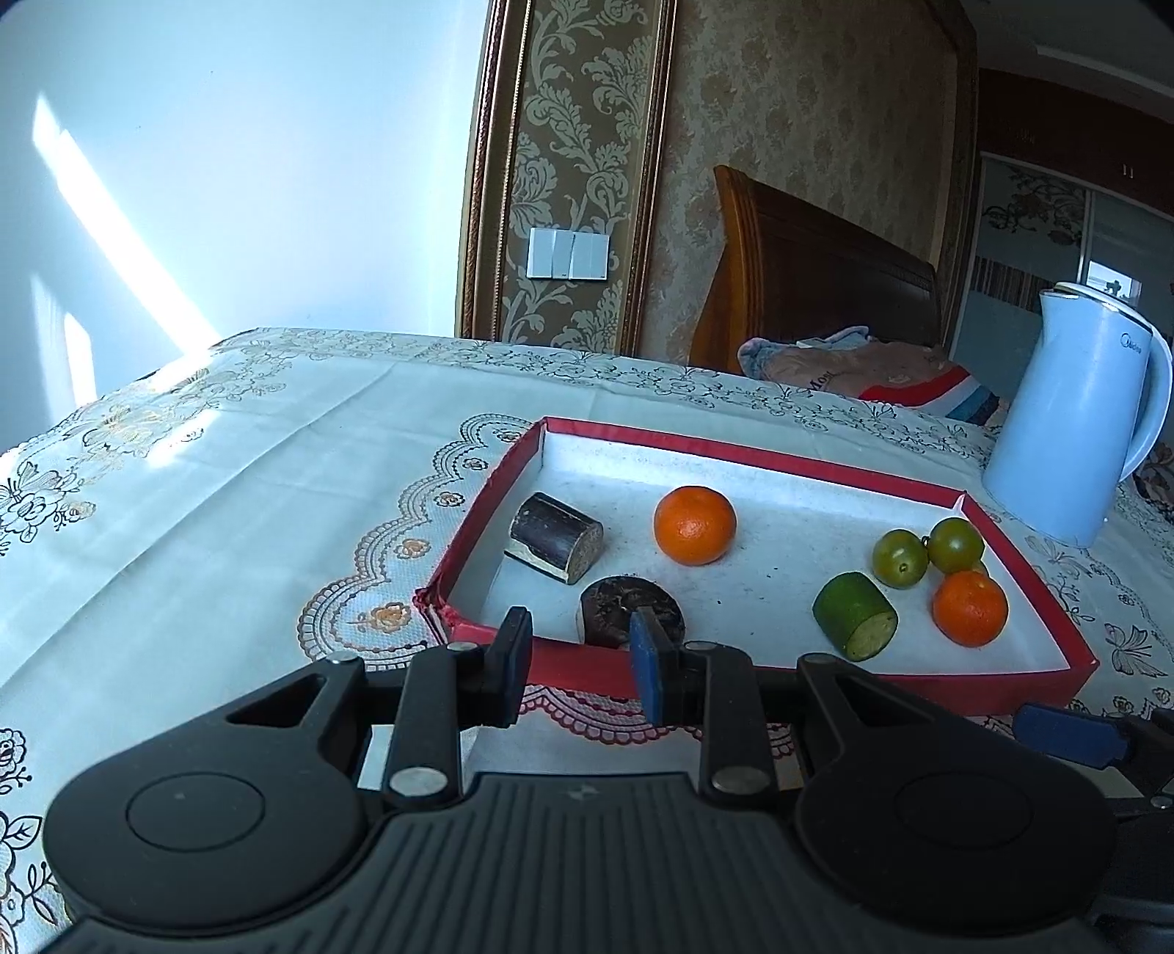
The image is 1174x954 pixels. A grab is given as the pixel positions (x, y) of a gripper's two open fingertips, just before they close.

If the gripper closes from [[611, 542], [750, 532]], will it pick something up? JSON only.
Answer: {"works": true}

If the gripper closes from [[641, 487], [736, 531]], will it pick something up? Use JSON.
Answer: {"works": false, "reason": "misses"}

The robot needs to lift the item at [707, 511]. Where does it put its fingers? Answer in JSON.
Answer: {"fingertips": [[621, 527], [758, 558]]}

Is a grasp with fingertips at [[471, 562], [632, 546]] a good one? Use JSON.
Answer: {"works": false, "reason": "blocked"}

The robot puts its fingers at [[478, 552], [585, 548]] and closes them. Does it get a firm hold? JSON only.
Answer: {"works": false, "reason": "finger_hits_object"}

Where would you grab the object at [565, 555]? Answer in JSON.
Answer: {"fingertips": [[533, 606], [620, 533]]}

